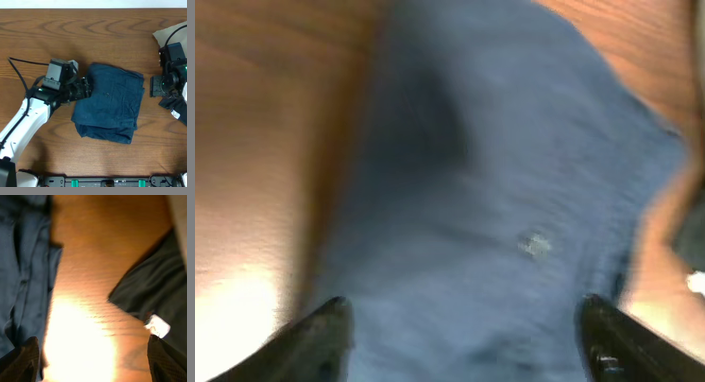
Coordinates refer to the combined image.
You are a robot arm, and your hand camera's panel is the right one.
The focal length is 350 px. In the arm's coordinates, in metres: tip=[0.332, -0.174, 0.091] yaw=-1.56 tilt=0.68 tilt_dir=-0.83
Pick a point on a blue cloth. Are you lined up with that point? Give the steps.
Blue cloth: pixel (495, 202)
Going straight down, the gripper lands at: (367, 253)
Error right in the picture ≈ 0.080 m
Error up in the picture ≈ 0.025 m
Picture right, in the arm's axes = (cos(yaw), sin(yaw)) = (cos(-1.56), sin(-1.56)) = (0.011, -1.000)
Picture up, in the arm's axes = (-sin(yaw), cos(yaw)) = (1.000, 0.011)
Move = error right * picture right + error up * picture up = 0.080 * (0.011, -1.000) + 0.025 * (1.000, 0.011) = (0.026, -0.080) m
Target = tip + move = (0.332, -0.174) + (0.026, -0.080) = (0.358, -0.254) m
Length of the move = sqrt(0.026^2 + (-0.080)^2) = 0.084 m
Lined up (within 0.02 m)? 0.084 >= 0.02, so no
